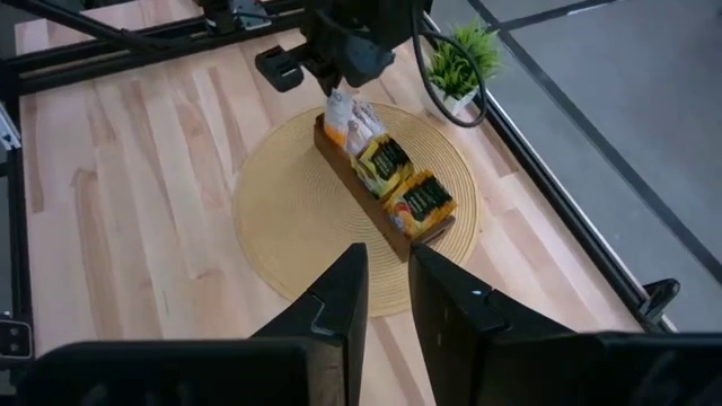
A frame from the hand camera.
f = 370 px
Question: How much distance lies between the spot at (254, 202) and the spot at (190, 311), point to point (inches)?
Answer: 6.7 inches.

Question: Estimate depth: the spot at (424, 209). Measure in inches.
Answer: 18.5 inches.

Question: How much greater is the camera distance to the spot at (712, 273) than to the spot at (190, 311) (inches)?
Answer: 39.2 inches.

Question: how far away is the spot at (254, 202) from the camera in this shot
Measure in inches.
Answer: 21.5 inches.

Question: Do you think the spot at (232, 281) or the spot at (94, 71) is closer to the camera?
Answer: The spot at (232, 281).

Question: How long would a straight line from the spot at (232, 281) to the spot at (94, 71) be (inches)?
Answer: 18.3 inches.

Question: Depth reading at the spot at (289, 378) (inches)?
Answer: 1.4 inches.

